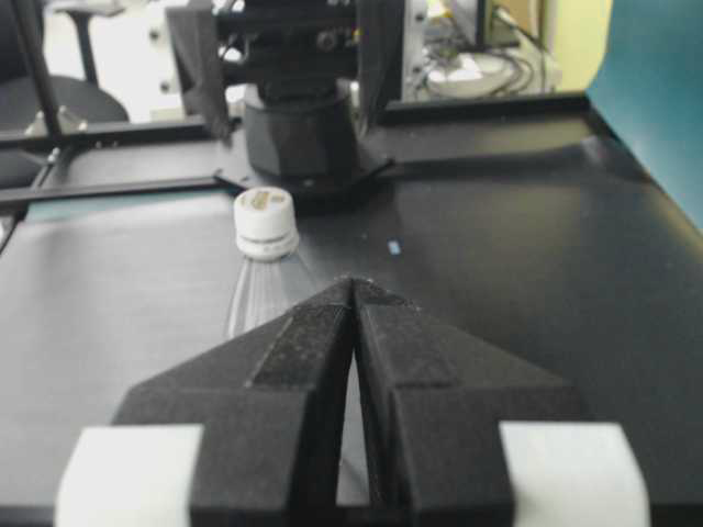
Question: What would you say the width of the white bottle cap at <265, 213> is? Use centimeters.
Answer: Around 3.0 centimeters across.

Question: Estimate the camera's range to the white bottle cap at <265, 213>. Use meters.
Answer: Estimated at 0.359 meters.

